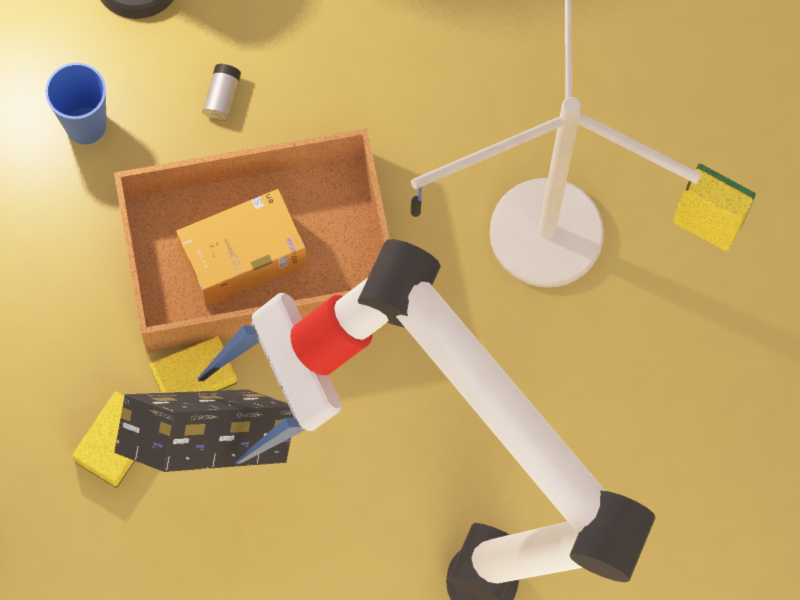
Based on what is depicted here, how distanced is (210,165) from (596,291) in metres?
0.478

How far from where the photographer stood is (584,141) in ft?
9.858

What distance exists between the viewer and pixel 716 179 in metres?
2.619

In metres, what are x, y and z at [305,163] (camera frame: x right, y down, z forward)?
(-0.113, -0.163, 2.978)

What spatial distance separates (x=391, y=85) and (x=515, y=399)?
70.9cm

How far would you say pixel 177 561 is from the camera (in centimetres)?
284.3

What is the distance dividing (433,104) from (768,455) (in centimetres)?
58.2

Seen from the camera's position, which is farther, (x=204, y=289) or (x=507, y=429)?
(x=204, y=289)

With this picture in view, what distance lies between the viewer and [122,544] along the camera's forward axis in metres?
2.848

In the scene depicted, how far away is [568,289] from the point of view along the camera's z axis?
2.947 m

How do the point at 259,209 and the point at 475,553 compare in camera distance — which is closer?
the point at 475,553

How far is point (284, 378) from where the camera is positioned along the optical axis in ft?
8.437

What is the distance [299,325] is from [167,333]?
35.8 centimetres

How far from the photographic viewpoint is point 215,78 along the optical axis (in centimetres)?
299.2

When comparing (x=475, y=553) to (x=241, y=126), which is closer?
(x=475, y=553)

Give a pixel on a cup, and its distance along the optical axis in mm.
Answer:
(78, 101), 2991 mm

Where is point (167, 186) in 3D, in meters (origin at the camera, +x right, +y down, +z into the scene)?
(-0.276, -0.135, 2.962)

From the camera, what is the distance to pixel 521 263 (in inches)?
115.81
